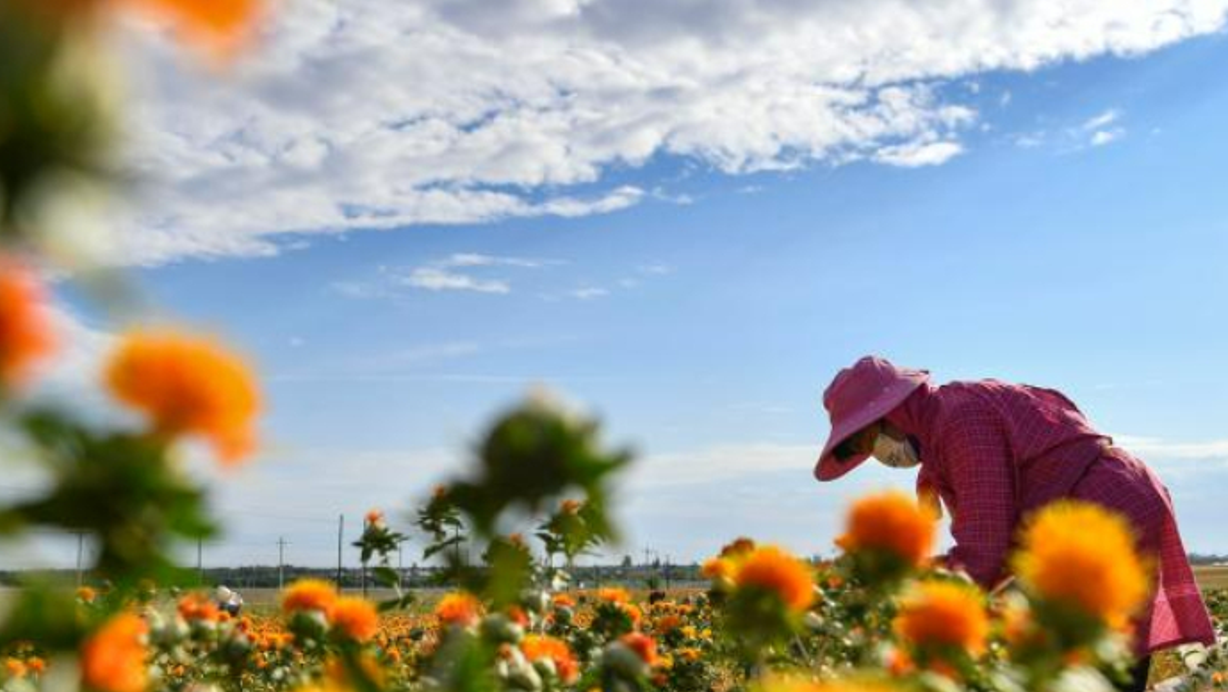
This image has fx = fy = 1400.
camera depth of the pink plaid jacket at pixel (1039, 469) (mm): 2817
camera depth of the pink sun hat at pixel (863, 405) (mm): 3079
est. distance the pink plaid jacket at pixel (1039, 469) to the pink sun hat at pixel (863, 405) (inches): 17
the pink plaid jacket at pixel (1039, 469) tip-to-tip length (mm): 782
